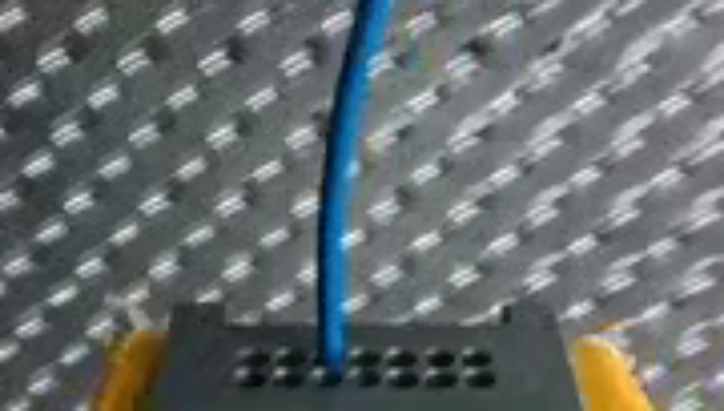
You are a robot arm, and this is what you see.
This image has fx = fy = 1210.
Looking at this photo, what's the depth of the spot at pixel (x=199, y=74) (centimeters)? around 29.6 cm
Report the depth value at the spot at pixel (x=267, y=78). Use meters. around 0.295 m
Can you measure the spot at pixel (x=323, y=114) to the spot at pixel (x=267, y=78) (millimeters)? around 17 mm
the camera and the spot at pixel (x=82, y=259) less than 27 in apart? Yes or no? yes
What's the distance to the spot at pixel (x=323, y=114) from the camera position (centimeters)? around 29.9 cm
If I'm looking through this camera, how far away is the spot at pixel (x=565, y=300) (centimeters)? around 32.1 cm
